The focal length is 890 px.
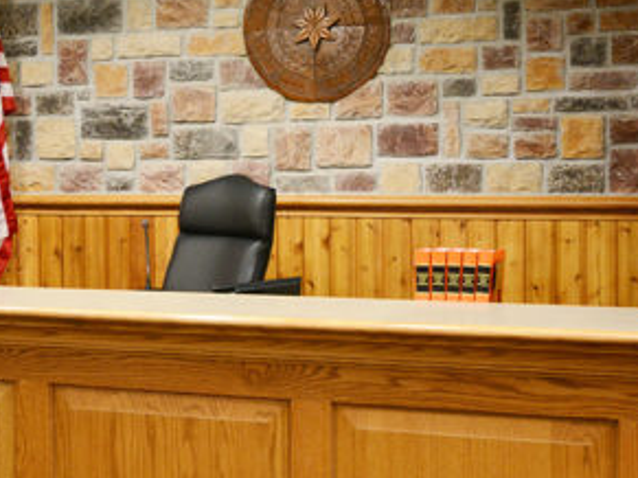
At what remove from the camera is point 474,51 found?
3792 millimetres

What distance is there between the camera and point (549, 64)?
3.74m

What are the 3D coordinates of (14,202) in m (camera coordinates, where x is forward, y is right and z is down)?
(4.20, -1.47, -0.18)

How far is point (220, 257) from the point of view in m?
3.09

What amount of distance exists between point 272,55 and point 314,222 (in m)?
0.77

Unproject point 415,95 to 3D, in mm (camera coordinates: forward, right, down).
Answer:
(3849, 414, -626)

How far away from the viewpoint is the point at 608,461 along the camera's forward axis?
54.8 inches

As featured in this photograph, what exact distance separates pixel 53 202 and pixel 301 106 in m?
1.28

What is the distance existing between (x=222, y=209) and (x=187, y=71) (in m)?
1.18

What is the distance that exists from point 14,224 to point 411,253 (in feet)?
5.99

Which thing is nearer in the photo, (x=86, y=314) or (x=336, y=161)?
(x=86, y=314)

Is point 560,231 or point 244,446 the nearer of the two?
point 244,446

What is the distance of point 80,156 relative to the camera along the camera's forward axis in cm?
418

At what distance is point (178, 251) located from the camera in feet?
10.4

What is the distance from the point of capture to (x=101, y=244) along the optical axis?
415cm

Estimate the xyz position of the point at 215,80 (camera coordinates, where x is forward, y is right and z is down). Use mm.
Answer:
(4024, -476, -733)

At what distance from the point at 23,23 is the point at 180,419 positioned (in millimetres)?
3230

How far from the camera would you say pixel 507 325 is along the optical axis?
1408 mm

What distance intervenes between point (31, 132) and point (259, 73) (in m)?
1.18

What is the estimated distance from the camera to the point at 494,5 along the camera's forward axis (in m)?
3.76
